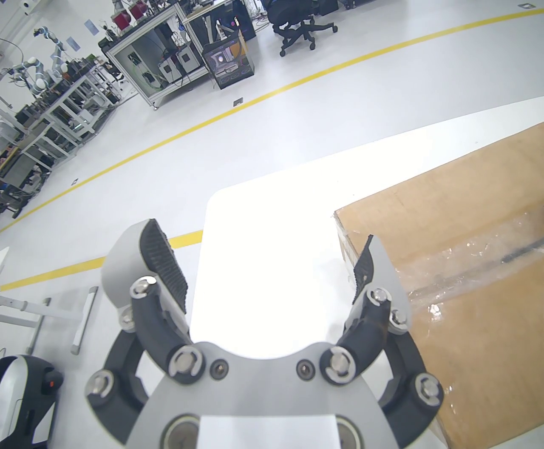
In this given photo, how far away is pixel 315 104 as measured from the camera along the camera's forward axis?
1640 mm

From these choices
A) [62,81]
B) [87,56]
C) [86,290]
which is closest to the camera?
[86,290]

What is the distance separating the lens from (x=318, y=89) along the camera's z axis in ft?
5.67

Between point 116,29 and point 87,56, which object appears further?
point 87,56

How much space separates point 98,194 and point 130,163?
1.680 feet

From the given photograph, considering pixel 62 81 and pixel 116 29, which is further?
pixel 62 81

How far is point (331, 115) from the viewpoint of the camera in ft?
4.97

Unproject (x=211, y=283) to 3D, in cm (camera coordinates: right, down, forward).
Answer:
(-12.5, 13.2, 47.2)

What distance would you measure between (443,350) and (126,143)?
3.52m

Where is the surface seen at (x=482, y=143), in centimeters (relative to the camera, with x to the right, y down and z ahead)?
(45.3, -17.3, 38.3)

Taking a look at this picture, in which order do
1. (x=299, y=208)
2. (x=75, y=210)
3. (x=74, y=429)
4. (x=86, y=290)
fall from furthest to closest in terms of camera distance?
(x=75, y=210)
(x=86, y=290)
(x=74, y=429)
(x=299, y=208)

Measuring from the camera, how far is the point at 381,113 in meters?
1.35

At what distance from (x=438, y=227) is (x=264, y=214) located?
0.36 m

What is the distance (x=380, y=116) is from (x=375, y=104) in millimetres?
149

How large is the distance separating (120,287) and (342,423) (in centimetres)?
9.0

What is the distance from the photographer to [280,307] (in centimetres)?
38.9

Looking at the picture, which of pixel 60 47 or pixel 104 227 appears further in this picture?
pixel 60 47

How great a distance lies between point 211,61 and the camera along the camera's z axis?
2241mm

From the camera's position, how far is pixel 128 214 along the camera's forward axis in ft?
6.07

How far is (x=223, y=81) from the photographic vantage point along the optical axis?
7.762 feet

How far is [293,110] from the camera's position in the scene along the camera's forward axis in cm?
170.3

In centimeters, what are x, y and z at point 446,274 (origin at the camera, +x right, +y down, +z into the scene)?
(17.0, 4.5, 18.0)

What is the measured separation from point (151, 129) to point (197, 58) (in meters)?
1.09
